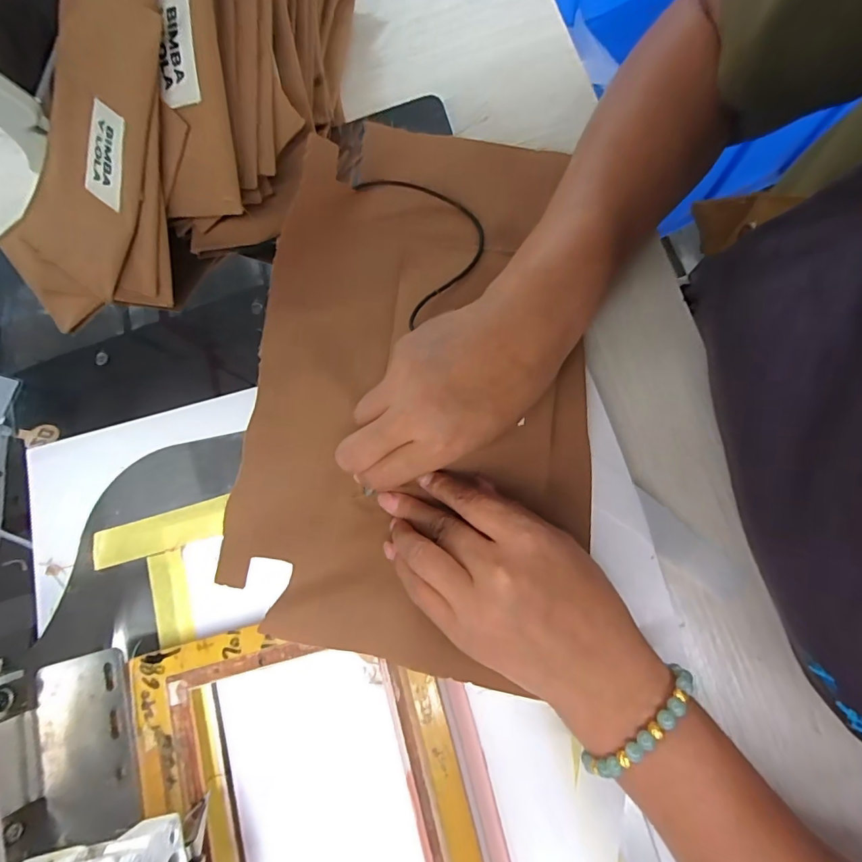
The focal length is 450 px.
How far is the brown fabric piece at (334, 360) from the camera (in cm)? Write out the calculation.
Opposite edges: (402, 131), (405, 667)
True size ≈ 34.0 cm
Apparent size = √((405 − 402)² + (667 − 131)²) = 536 px
Depth = focal length × true size ÷ apparent size = 450 × 34.0 ÷ 536 = 28.5 cm
